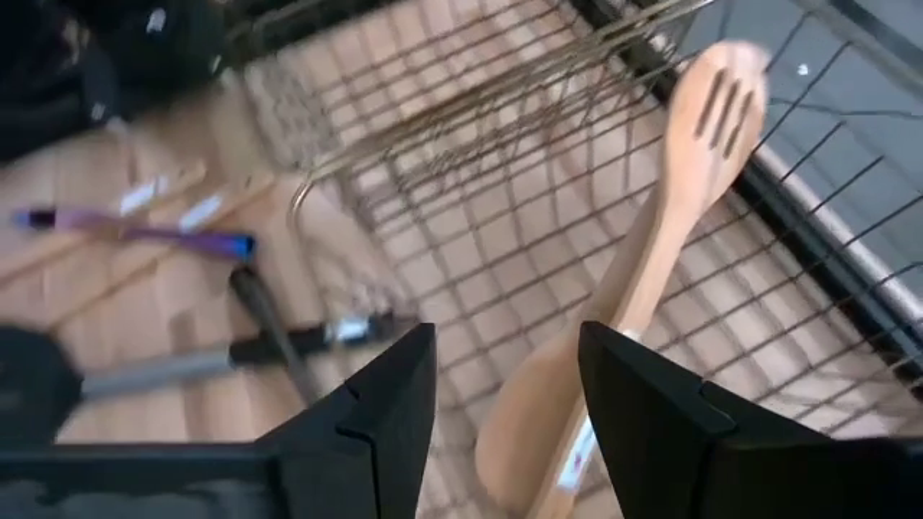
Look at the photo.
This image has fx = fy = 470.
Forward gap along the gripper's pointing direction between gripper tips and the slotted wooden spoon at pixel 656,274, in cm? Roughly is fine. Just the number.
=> 13
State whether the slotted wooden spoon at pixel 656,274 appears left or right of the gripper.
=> right
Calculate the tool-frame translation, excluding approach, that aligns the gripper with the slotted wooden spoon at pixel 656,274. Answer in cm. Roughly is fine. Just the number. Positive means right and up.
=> 9, -4
